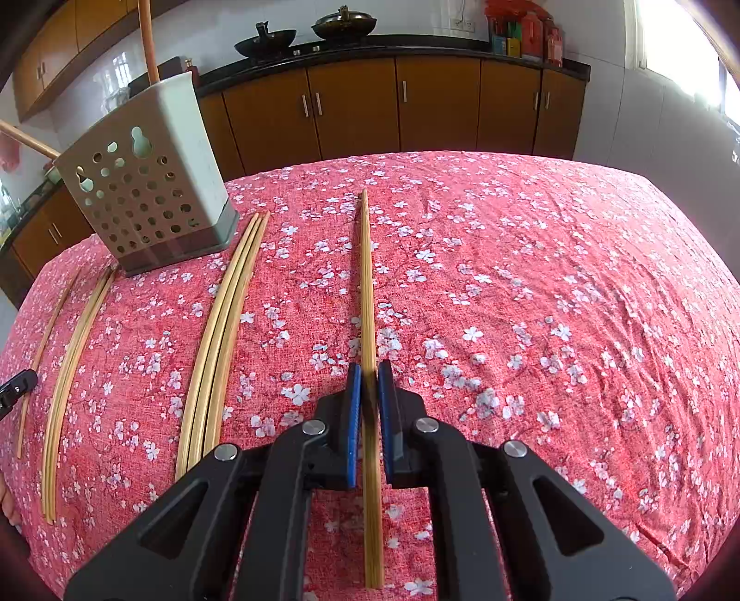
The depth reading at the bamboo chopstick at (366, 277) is 16.7 centimeters.
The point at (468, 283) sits 16.4 centimeters from the camera.
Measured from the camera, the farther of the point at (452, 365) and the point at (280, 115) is the point at (280, 115).
